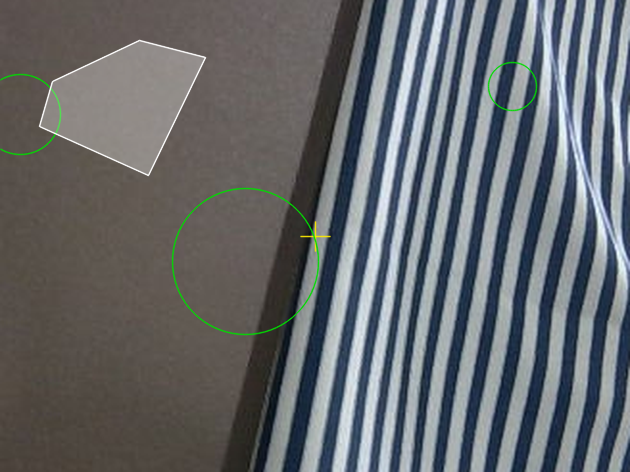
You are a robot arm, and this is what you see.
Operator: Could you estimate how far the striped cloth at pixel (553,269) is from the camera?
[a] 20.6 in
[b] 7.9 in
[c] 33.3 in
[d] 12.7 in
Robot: b
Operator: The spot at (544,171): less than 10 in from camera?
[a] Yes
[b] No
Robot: a
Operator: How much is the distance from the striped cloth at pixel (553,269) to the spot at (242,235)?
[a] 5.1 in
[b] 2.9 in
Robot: b
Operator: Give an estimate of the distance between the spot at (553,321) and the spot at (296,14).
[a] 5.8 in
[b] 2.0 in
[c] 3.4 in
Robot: c
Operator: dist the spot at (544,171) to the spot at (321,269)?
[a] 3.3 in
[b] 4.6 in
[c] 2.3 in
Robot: c
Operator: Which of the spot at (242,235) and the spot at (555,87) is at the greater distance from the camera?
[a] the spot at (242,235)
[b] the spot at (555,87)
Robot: b
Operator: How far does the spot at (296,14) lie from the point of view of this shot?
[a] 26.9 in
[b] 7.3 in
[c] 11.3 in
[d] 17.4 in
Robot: b
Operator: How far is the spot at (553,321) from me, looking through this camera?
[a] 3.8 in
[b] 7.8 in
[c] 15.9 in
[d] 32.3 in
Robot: b
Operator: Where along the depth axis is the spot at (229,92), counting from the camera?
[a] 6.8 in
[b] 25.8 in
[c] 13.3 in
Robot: a
